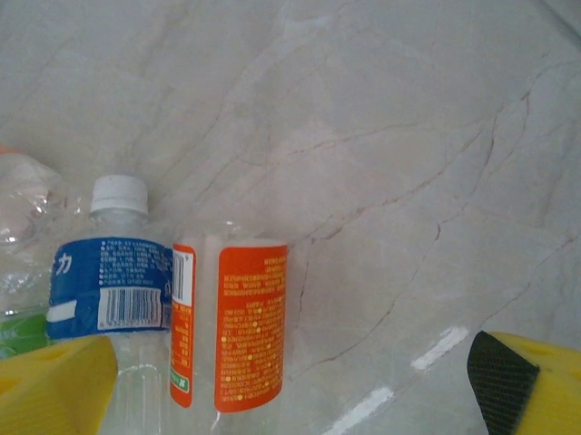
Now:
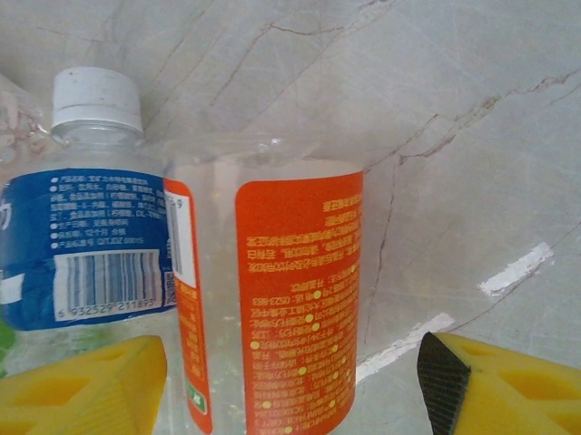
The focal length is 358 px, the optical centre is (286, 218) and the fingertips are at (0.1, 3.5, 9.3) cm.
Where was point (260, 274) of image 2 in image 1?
[229, 296]
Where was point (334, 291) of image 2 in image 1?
[269, 310]
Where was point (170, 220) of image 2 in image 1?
[177, 268]
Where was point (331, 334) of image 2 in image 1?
[267, 336]
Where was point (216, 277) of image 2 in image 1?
[204, 299]
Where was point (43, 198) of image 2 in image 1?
[95, 253]
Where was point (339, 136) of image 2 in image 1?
[275, 225]
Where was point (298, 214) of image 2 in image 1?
[251, 265]
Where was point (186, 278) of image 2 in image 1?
[185, 301]
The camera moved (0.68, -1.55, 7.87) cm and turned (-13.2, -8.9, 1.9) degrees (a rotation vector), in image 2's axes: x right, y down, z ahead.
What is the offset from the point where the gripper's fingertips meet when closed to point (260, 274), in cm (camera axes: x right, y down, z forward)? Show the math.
In image 1: (229, 296)
Lens distortion: small
Corrected for the turn = (229, 296) rotated by (13.2, 8.9, -1.9) degrees = (287, 213)
Parallax in y = 213 − 274 = -61 px
Pixels from centre = 213 − 218 = -5 px
Depth = (focal length × move down − pixels from centre × move ahead) ÷ parallax = (358 × (-1.55) − (-5) × 7.87) ÷ (-61) = (-554.9 − (-39.35)) ÷ (-61) = -515.55 ÷ (-61) = 8.5 cm
Right of the camera = (x − centre x) × depth ÷ focal length = (260 − 286) × 8.5 ÷ 358 = -0.6 cm
Down from the camera = (y − centre y) × depth ÷ focal length = (274 − 218) × 8.5 ÷ 358 = 1.3 cm
Offset = (right, down, depth) − fingertips = (-0.6, 1.3, 8.5) − (0.1, 3.5, 9.3) = (-0.7, -2.2, -0.8) cm
If I closed now, would that point be between the fingertips? no
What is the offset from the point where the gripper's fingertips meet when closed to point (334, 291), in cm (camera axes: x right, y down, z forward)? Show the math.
In image 1: (269, 310)
Lens distortion: small
Corrected for the turn = (269, 310) rotated by (13.2, 8.9, -1.9) degrees = (326, 225)
Parallax in y = 225 − 291 = -66 px
Pixels from centre = 225 − 218 = 7 px
Depth = (focal length × move down − pixels from centre × move ahead) ÷ parallax = (358 × (-1.55) − 7 × 7.87) ÷ (-66) = (-554.9 − 55.09) ÷ (-66) = -609.99 ÷ (-66) = 9.2 cm
Right of the camera = (x − centre x) × depth ÷ focal length = (334 − 286) × 9.2 ÷ 358 = 1.2 cm
Down from the camera = (y − centre y) × depth ÷ focal length = (291 − 218) × 9.2 ÷ 358 = 1.9 cm
Offset = (right, down, depth) − fingertips = (1.2, 1.9, 9.2) − (0.1, 3.5, 9.3) = (1.1, -1.6, -0.1) cm
If I closed now, would that point be between the fingertips? maybe
